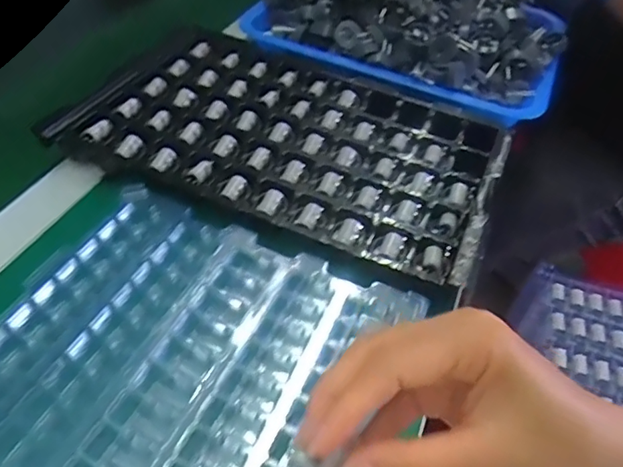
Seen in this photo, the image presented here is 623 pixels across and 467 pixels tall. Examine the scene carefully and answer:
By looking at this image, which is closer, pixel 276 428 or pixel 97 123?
pixel 276 428

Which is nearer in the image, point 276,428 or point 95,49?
point 276,428

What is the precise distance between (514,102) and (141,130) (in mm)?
348

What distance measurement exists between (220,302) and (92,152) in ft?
0.585

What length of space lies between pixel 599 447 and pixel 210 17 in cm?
152.2

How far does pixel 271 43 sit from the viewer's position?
0.552 metres

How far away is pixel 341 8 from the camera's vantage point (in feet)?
1.786

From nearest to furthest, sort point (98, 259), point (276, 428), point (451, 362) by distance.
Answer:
point (451, 362), point (276, 428), point (98, 259)

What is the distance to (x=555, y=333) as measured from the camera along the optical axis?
54.1 centimetres

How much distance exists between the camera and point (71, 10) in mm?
2300

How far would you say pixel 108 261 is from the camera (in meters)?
0.354

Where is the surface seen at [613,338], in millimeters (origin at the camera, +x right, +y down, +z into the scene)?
(306, 106, 540)

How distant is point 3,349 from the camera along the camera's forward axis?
304mm

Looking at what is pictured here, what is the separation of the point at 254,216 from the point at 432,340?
21.0cm

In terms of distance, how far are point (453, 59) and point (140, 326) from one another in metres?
0.375

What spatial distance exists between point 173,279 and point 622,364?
439 mm

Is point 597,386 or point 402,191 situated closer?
point 402,191

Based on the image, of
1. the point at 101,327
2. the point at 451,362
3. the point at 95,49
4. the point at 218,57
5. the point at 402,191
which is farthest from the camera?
the point at 95,49

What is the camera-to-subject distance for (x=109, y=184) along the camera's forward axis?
0.403m

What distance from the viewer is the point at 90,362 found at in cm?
30.6

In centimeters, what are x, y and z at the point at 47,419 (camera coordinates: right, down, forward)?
(-13.8, 9.8, 28.0)

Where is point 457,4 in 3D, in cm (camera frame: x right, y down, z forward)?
(15.1, -23.6, 54.8)

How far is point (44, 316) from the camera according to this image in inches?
12.74
